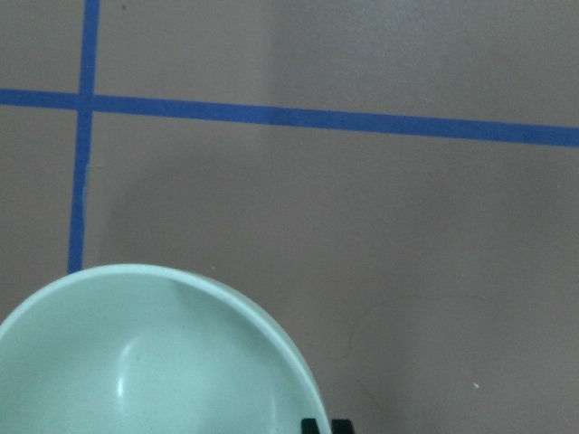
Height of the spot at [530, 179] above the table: 0 mm
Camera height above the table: 252 mm
